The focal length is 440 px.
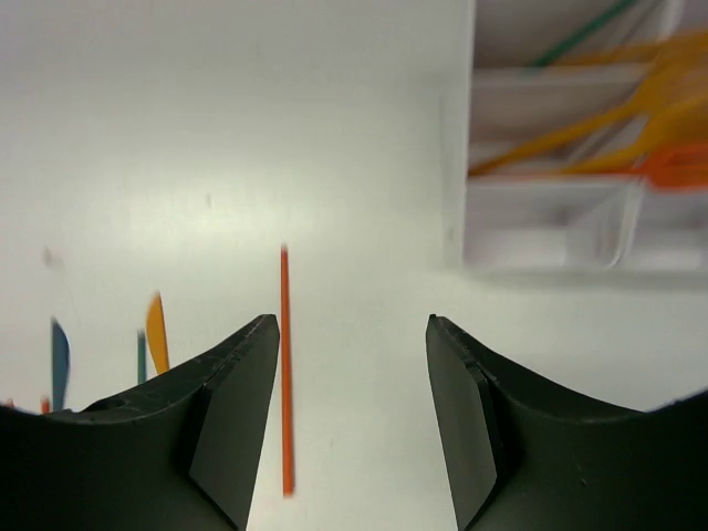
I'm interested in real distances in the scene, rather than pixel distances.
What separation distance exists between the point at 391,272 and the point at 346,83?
0.499ft

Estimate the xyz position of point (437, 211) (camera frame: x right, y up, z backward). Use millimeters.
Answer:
(66, 39, -331)

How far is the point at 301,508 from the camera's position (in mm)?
328

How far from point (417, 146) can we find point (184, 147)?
0.18 metres

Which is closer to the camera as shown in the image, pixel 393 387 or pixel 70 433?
pixel 70 433

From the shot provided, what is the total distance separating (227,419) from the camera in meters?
0.09

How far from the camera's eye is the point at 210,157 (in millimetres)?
346

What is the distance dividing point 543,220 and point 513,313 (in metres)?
0.07

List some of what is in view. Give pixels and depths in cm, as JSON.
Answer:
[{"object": "red-orange utensil", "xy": [287, 365], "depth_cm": 33.3}, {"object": "white compartment tray", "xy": [531, 238], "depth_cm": 32.1}]

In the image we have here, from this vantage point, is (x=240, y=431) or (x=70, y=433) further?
(x=240, y=431)

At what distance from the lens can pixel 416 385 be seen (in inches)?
12.86

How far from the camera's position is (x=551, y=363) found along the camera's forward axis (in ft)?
1.05

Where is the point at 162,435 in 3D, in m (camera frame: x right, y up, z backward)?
(-0.027, -0.025, -0.062)

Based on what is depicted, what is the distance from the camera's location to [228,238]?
0.34 meters

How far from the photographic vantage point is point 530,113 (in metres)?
0.26

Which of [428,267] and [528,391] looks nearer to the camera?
[528,391]

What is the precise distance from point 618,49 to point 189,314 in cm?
32.8

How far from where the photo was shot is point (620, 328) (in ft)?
1.04
